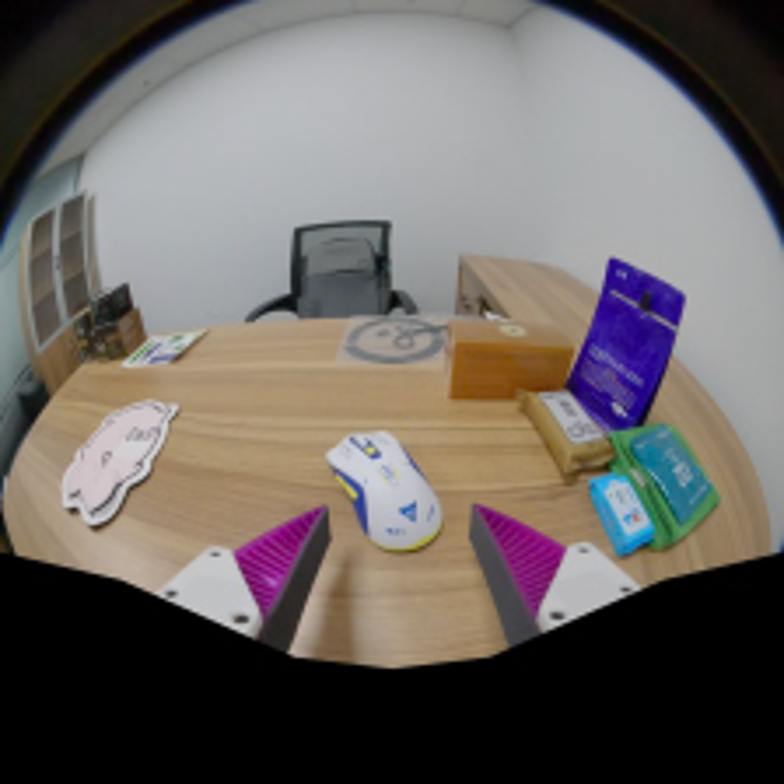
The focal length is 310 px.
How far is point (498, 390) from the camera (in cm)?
35.1
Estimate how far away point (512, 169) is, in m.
1.189
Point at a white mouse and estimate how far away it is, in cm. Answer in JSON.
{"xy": [393, 502], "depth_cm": 21.4}
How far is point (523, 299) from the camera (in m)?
0.691
